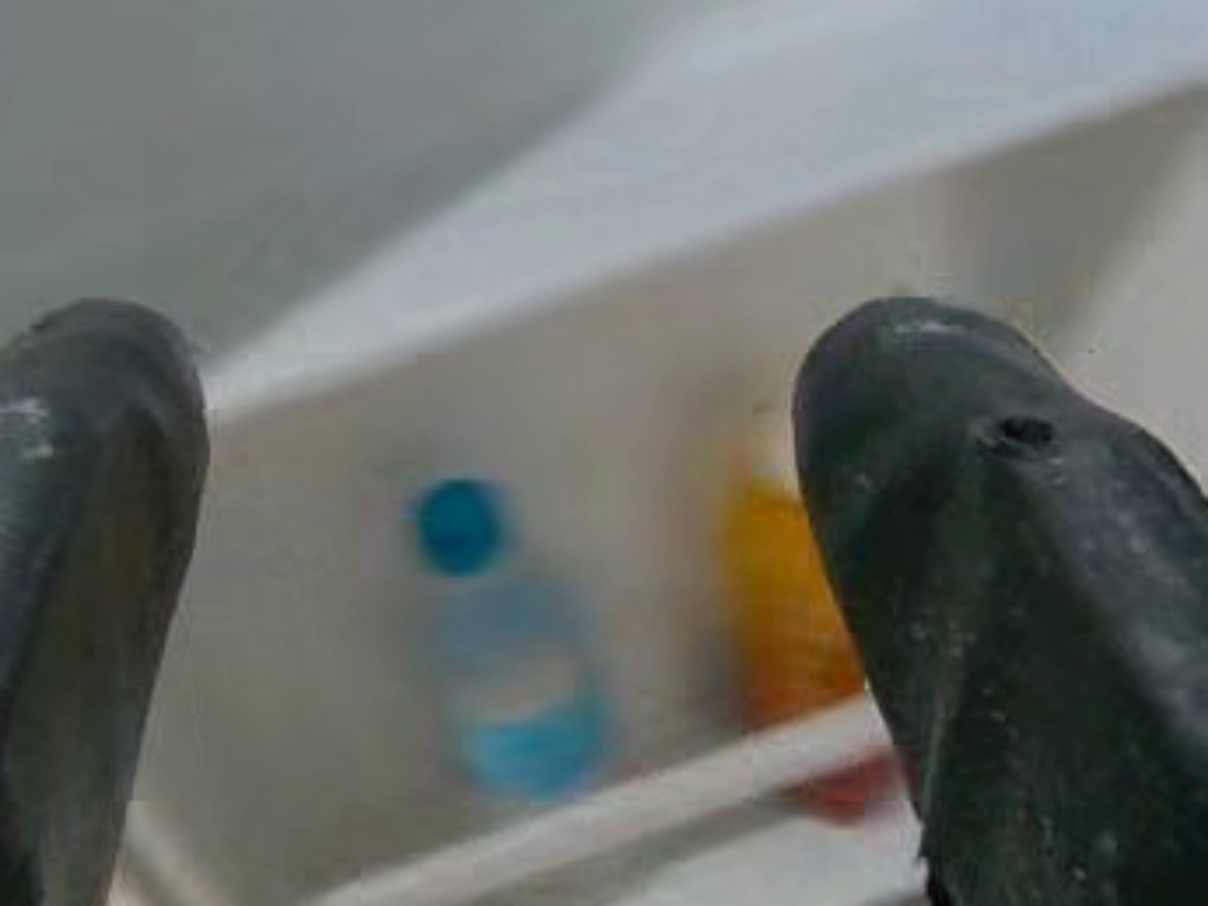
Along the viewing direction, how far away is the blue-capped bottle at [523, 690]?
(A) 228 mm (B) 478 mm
B
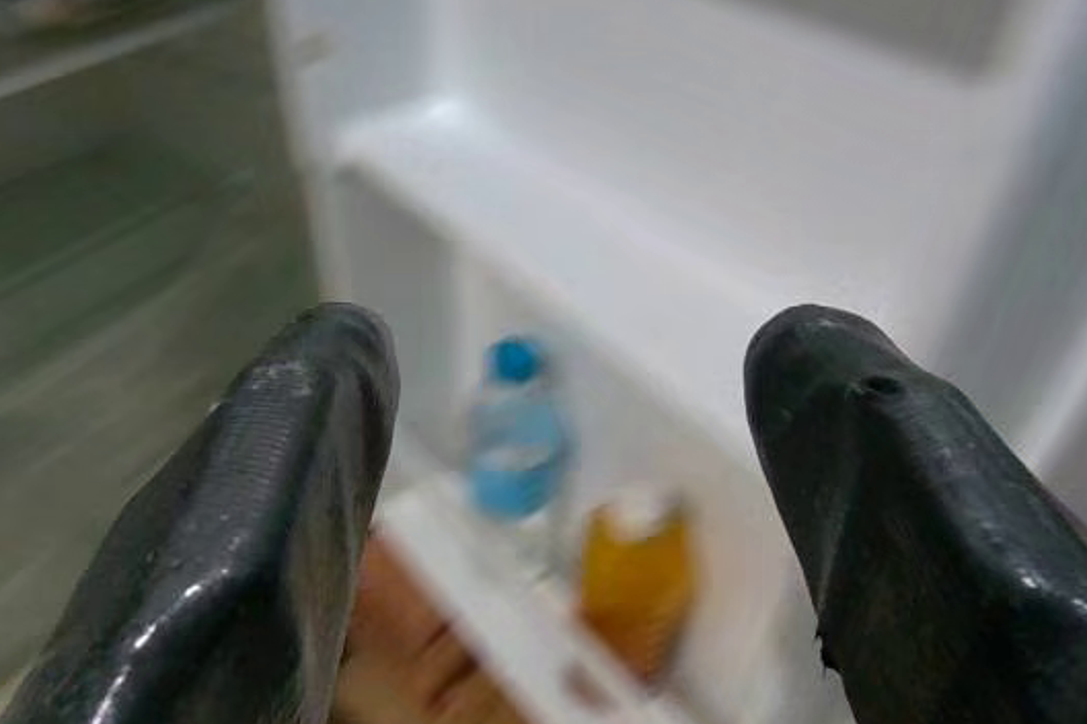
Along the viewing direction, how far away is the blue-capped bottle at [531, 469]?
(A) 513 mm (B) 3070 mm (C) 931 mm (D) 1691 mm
A
